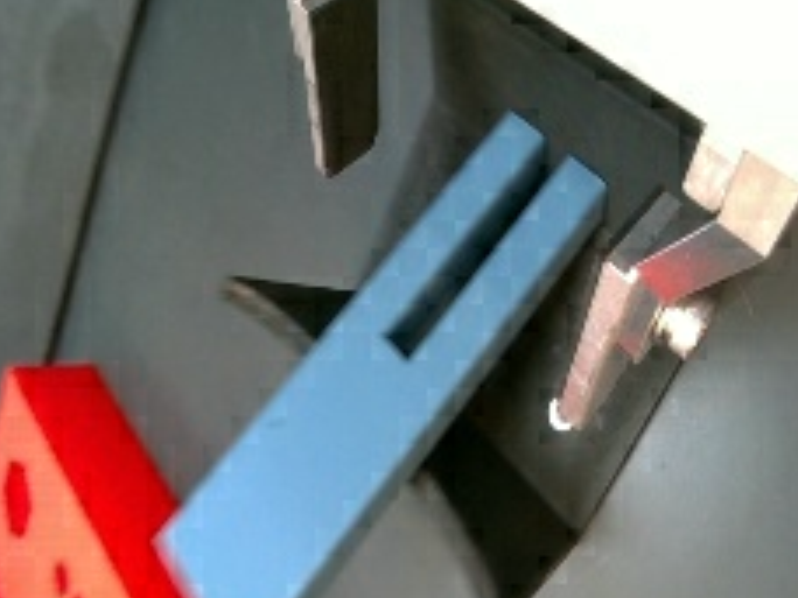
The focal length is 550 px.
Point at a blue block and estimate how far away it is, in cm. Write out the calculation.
Location: (257, 543)
Endpoints: (316, 348), (436, 439)
Span in the image = √((436 - 316)² + (439 - 348)²) = 151 px
Real span ≈ 4.2 cm
Distance = focal length × real span / span in the image = 550 × 4.2 / 151 = 15.3 cm
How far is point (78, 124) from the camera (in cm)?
33.6
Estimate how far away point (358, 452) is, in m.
0.15
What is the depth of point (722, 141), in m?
0.09
